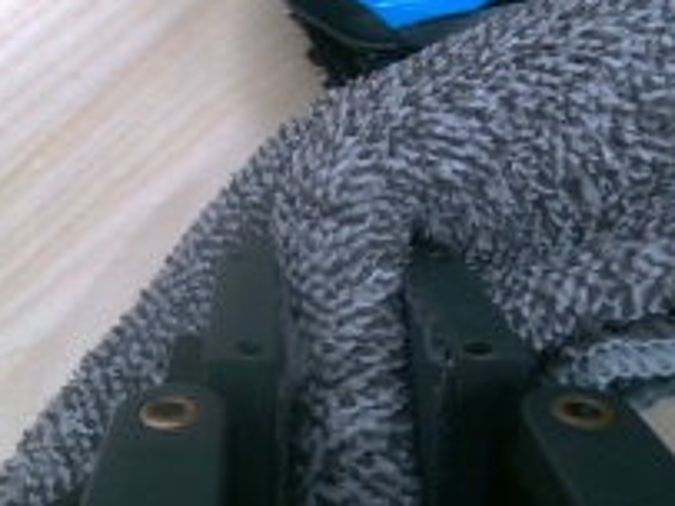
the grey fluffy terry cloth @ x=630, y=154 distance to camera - 0.09 meters.
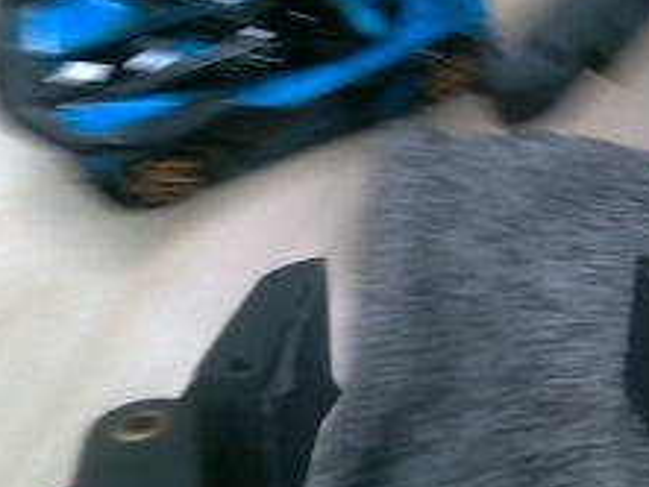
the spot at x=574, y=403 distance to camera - 0.13 meters.
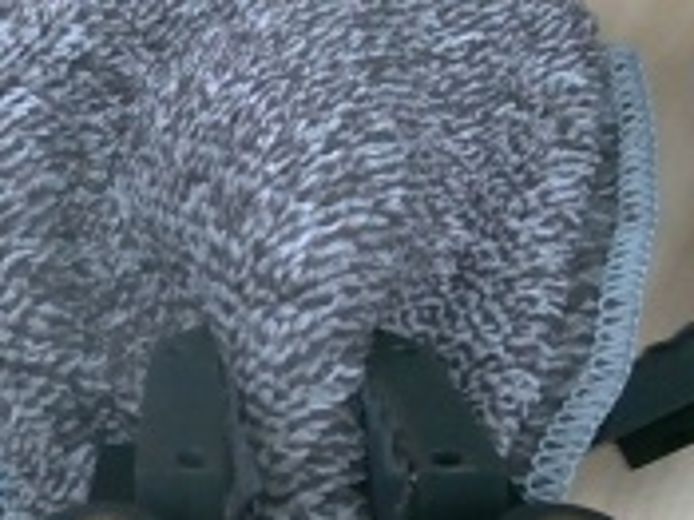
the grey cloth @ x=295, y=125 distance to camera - 0.10 meters.
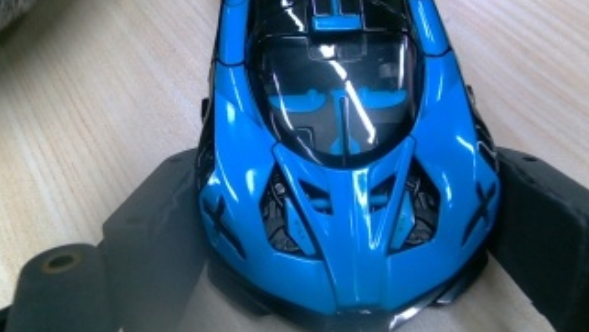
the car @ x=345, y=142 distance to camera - 0.08 meters.
